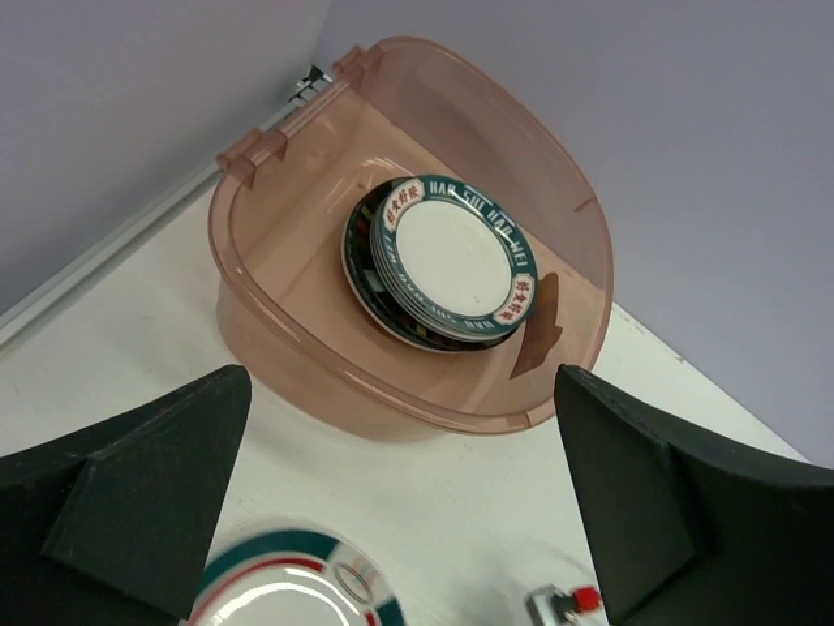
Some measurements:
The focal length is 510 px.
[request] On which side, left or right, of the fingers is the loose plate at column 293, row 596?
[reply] Left.
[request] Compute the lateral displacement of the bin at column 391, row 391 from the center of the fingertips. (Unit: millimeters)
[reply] Left: 13 mm.
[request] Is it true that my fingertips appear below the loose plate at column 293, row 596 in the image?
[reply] No.
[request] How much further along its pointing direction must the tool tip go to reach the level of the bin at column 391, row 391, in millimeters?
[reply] 91 mm.
